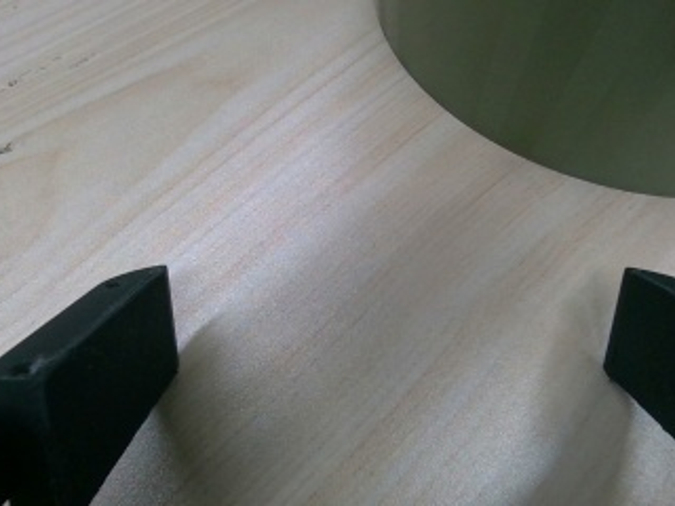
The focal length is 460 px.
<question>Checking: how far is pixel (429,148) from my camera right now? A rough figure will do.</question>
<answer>around 123 mm</answer>
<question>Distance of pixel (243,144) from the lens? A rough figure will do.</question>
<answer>around 124 mm</answer>
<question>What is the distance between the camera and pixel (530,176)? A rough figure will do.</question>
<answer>around 118 mm</answer>
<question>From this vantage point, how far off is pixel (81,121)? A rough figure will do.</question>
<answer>around 129 mm</answer>
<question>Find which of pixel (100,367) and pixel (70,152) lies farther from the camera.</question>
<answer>pixel (70,152)</answer>
